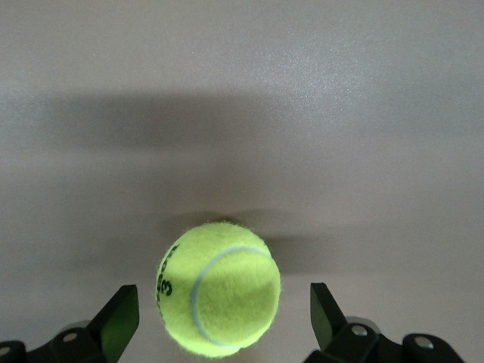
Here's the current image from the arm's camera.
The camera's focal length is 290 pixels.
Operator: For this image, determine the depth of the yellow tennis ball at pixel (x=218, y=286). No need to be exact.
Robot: 137 mm
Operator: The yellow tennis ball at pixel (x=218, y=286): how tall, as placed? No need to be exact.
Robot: 60 mm
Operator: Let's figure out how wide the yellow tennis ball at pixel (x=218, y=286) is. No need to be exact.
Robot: 61 mm
